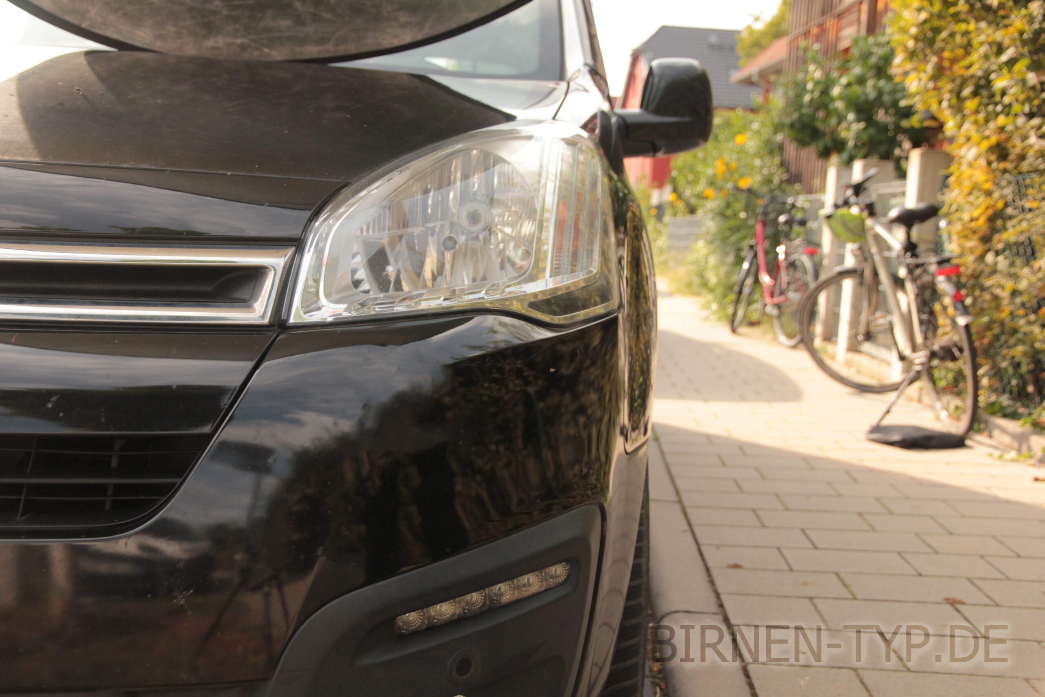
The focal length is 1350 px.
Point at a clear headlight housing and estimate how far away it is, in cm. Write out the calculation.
Location: (467, 233)
Endpoints: (298, 268), (608, 205)
Span in the image = √((608 - 298)² + (268 - 205)²) = 316 px
True span ≈ 47.5 cm
Depth = focal length × true span / span in the image = 1350 × 47.5 / 316 = 202.9 cm
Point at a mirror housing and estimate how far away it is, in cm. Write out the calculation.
Location: (670, 110)
Endpoints: (639, 156), (700, 65)
Span in the image = √((700 - 639)² + (156 - 65)²) = 110 px
True span ≈ 21.4 cm
Depth = focal length × true span / span in the image = 1350 × 21.4 / 110 = 262.6 cm
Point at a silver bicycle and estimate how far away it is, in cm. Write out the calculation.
Location: (891, 312)
Endpoints: (839, 202), (952, 432)
Span in the image = √((952 - 839)² + (432 - 202)²) = 256 px
True span ≈ 89.9 cm
Depth = focal length × true span / span in the image = 1350 × 89.9 / 256 = 474.1 cm
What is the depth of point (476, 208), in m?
2.055
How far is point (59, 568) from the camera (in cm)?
182.2
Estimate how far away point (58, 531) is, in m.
1.838
